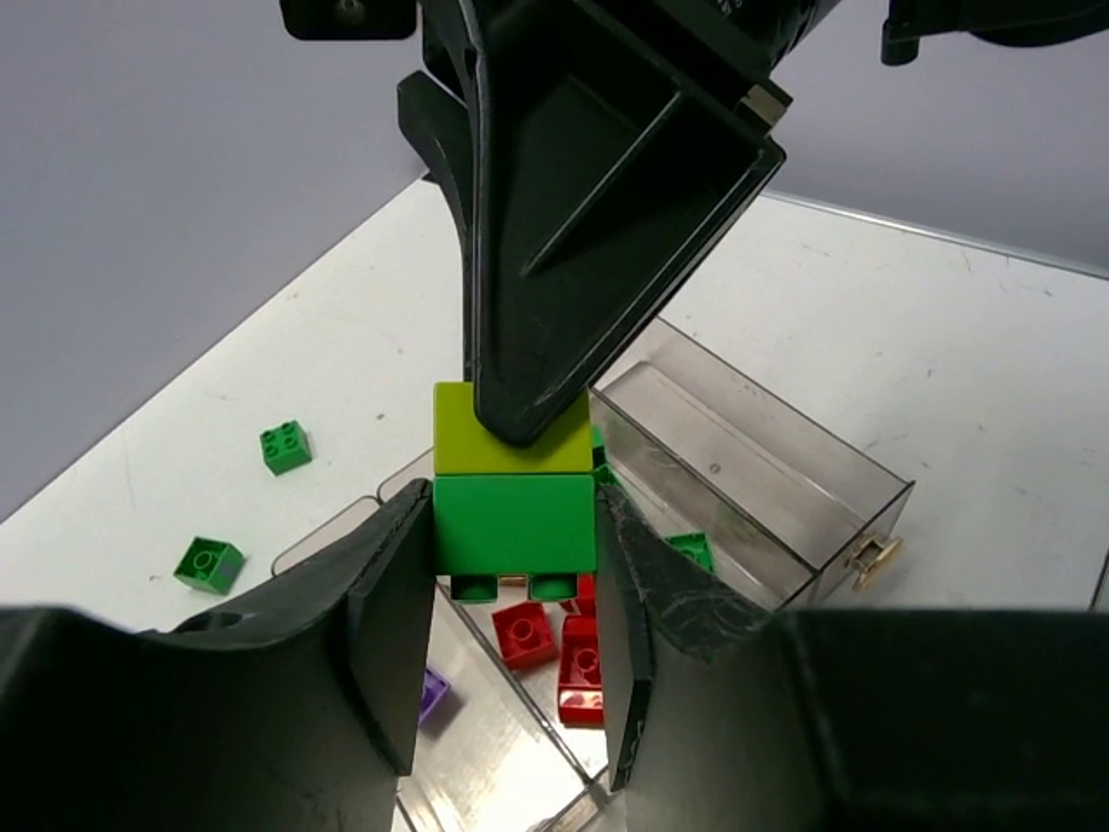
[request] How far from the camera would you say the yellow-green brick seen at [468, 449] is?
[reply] The depth is 0.13 m.
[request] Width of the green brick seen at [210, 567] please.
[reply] Probably around 0.04 m.
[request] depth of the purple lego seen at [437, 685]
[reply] Around 0.40 m.
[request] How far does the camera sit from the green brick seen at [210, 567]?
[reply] It's roughly 0.48 m from the lens.
